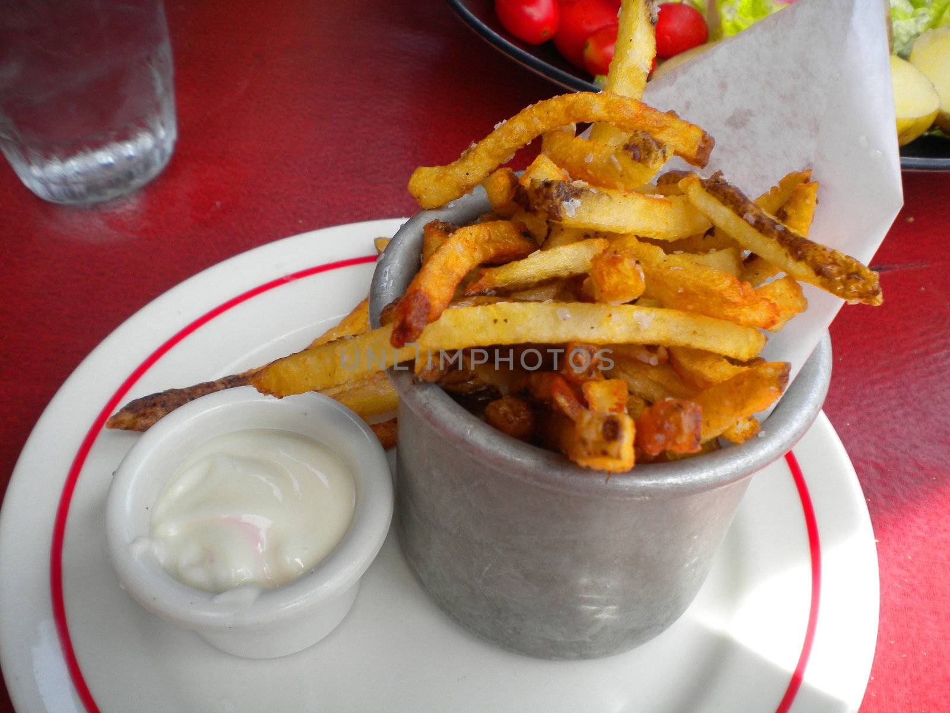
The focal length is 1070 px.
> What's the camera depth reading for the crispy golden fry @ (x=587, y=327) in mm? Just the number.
203
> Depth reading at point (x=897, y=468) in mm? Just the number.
320
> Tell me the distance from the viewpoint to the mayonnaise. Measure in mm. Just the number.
245
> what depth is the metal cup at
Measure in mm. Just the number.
221
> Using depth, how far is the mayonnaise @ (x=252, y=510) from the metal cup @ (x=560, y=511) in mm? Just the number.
73
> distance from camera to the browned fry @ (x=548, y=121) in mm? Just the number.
220
